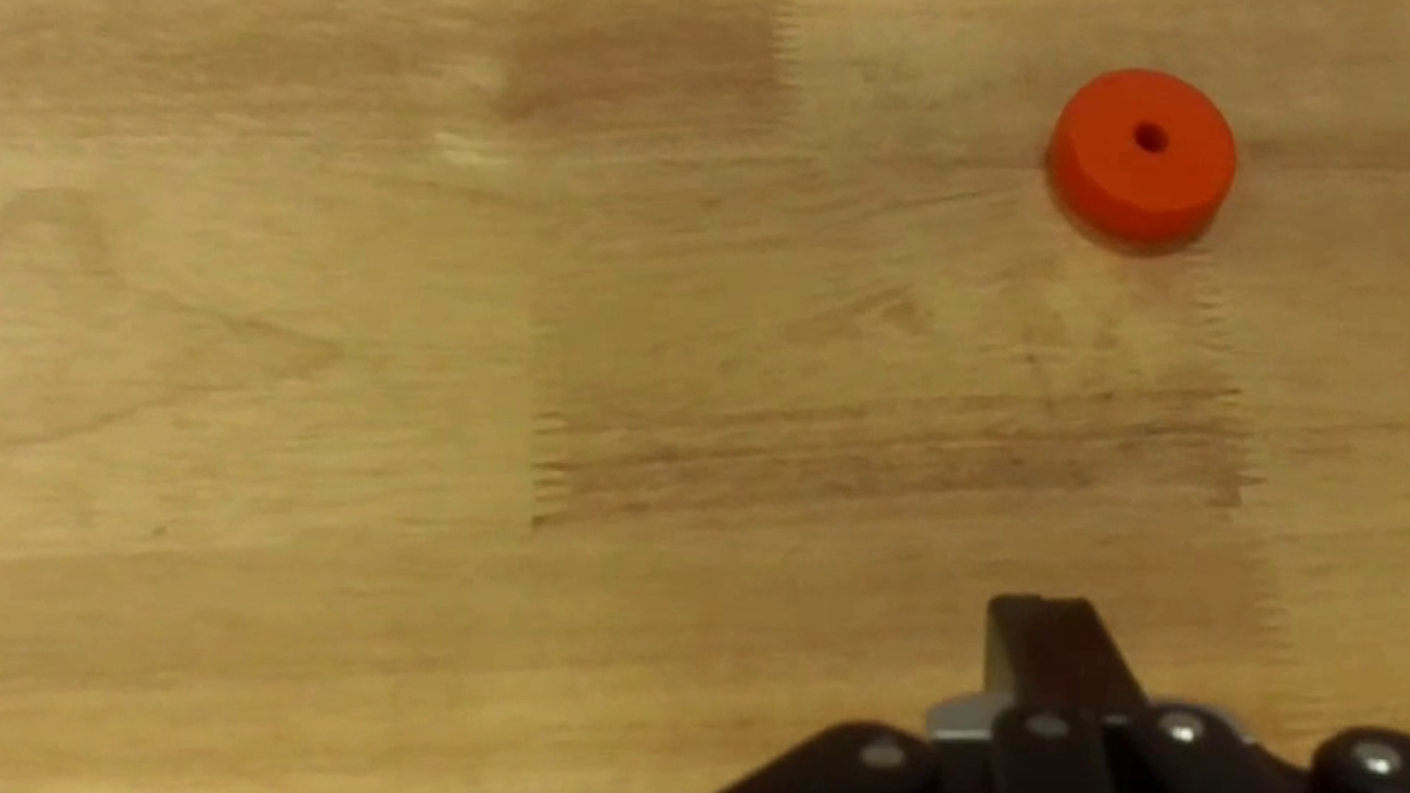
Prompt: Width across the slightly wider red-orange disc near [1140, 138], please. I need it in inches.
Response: 1.4 in

